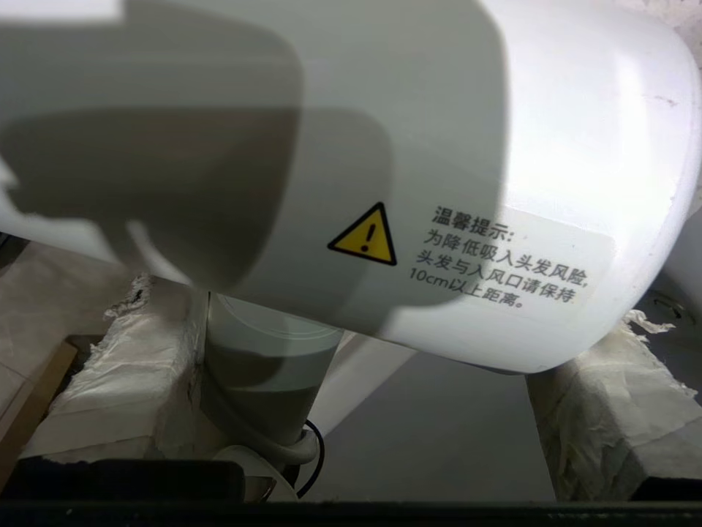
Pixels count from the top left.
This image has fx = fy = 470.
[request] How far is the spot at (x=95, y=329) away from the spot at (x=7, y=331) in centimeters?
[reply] 20.3
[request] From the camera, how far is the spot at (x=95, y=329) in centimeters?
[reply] 111.3
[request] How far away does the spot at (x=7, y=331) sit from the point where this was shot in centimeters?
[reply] 106.7
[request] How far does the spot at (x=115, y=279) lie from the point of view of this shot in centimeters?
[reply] 108.5
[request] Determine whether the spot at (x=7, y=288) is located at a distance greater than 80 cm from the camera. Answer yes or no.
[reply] Yes
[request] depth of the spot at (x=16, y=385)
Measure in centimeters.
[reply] 112.6
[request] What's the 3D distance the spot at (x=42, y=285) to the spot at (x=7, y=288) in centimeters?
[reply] 7.7
